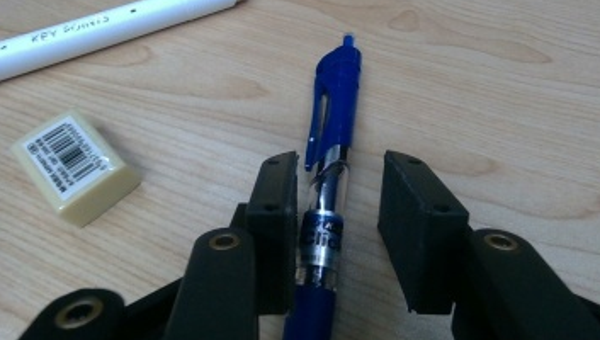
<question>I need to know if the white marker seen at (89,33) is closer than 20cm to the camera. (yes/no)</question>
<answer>Yes.</answer>
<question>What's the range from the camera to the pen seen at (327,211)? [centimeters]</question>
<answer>The depth is 10.1cm.</answer>
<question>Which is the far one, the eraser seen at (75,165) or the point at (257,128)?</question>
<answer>It's the point at (257,128).</answer>
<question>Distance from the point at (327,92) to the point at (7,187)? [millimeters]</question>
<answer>Straight line: 109mm.</answer>
